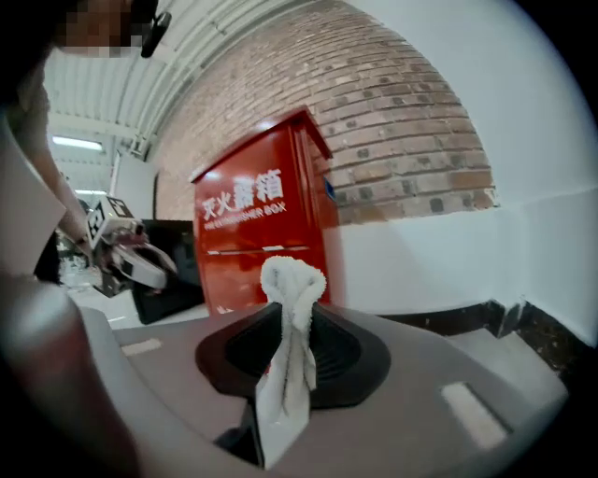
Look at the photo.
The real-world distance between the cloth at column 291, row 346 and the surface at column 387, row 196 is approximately 42.5 cm.
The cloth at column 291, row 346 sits 9.9 cm from the camera.
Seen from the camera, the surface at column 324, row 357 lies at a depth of 8.1 cm.
